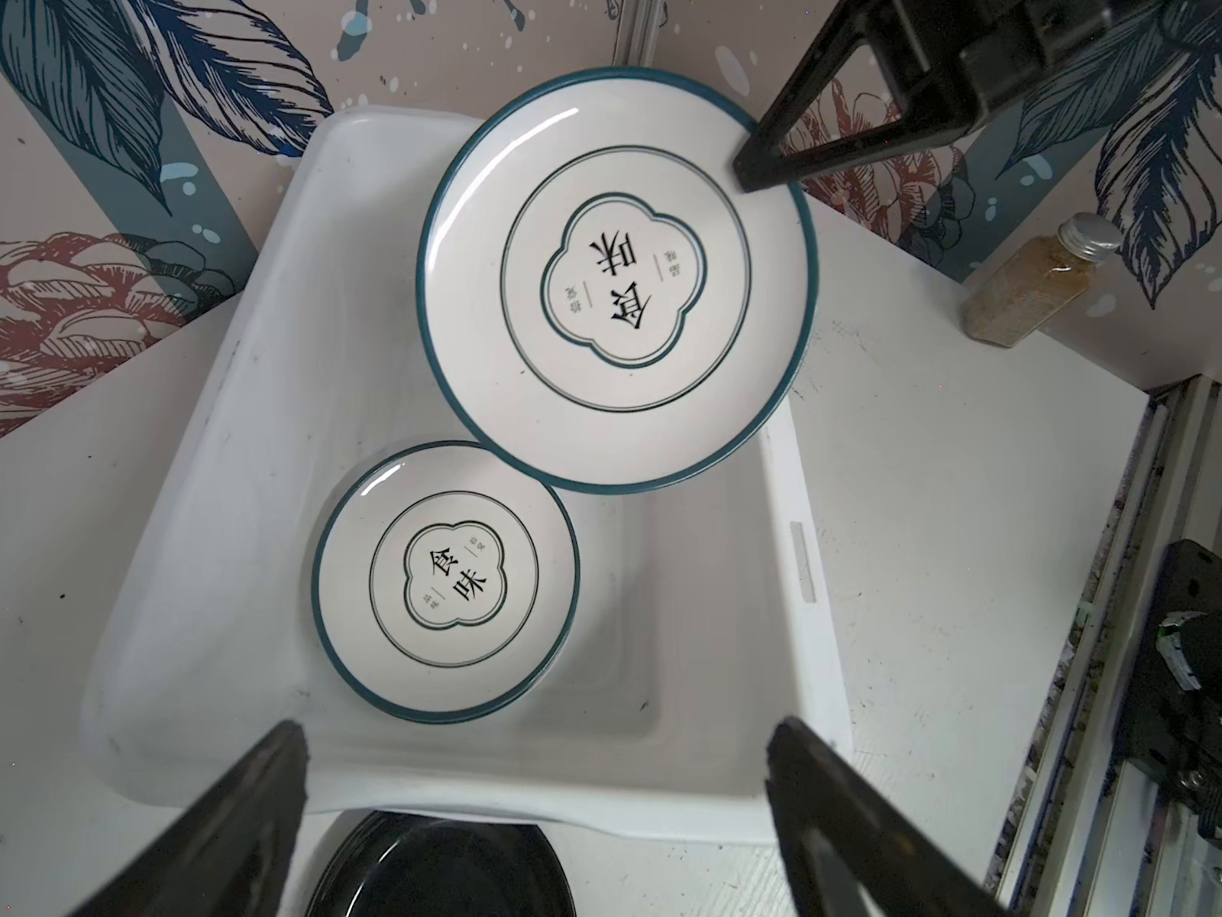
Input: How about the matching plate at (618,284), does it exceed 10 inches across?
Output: Nope.
